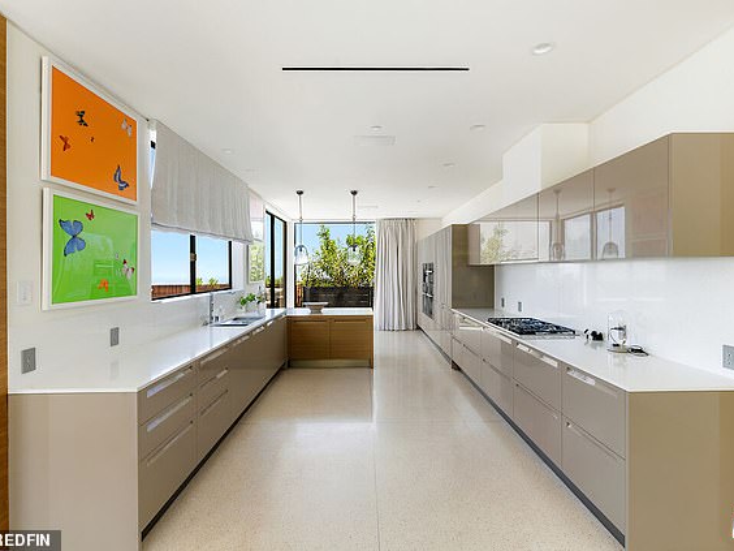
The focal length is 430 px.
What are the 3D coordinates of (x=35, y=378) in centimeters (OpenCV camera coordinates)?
(-176, 55, 233)

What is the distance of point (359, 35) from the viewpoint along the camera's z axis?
2.25 metres

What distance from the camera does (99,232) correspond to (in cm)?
282

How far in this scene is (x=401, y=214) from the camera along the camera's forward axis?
30.3 feet

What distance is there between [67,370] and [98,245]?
803mm

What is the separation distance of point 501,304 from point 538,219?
240 cm

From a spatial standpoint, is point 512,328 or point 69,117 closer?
point 69,117

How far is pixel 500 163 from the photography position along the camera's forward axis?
15.8ft

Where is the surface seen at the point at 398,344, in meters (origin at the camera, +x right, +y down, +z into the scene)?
(0.62, 1.32, 8.09)

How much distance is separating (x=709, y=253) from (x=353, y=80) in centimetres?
222

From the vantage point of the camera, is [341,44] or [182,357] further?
[182,357]

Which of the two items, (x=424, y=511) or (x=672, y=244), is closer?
(x=672, y=244)

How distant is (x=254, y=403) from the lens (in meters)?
4.54

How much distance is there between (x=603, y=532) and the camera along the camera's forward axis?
2271mm

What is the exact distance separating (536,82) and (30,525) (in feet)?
12.3

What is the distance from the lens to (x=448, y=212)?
9143mm

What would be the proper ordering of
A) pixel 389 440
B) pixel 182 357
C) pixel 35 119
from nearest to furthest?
pixel 35 119 → pixel 182 357 → pixel 389 440

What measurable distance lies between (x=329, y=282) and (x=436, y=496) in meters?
7.63

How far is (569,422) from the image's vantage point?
8.46 ft

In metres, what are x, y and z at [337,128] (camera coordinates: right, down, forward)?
(-0.25, -1.26, 3.67)

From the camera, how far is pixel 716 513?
196 cm

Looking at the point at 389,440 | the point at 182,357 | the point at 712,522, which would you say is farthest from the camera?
the point at 389,440

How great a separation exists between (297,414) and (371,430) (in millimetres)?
844
